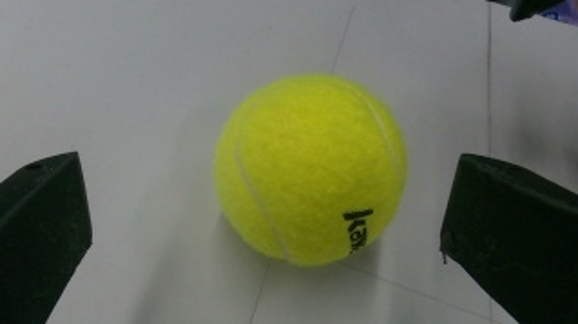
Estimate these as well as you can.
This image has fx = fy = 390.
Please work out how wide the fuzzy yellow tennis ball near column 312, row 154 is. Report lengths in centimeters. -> 6.1 centimeters
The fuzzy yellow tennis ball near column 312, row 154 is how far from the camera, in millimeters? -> 111 millimeters
